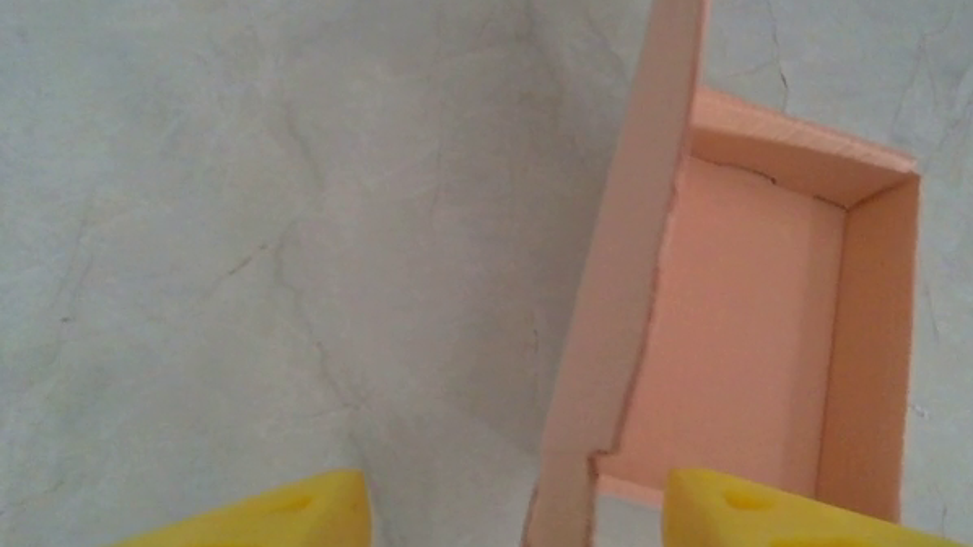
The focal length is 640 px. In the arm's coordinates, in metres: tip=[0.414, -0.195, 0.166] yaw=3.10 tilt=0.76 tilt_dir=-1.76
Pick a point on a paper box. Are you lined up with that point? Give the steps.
Paper box: pixel (739, 337)
Where the gripper would land if lowered straight down: (459, 477)
Offset right in the picture ≈ 0.112 m
Offset up in the picture ≈ 0.053 m
Picture right, in the arm's axes = (cos(yaw), sin(yaw)) = (cos(3.10), sin(3.10)) = (-0.999, 0.042)
Picture up, in the arm's axes = (-sin(yaw), cos(yaw)) = (-0.042, -0.999)
Move = offset right × picture right + offset up × picture up = 0.112 × (-0.999, 0.042) + 0.053 × (-0.042, -0.999) = (-0.114, -0.048) m
Target = tip + move = (0.414, -0.195) + (-0.114, -0.048) = (0.300, -0.243) m
Length of the move = √((-0.114)² + (-0.048)²) = 0.124 m
Lined up (within 0.02 m)? 0.124 ≥ 0.02, so no
